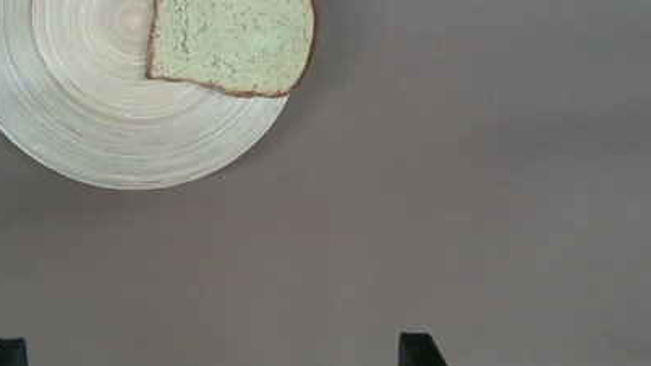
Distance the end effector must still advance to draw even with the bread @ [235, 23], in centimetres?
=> The bread @ [235, 23]: 37.6 cm.
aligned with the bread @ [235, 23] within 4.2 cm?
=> No.
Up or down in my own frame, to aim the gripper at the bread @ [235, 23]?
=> The gripper should go up.
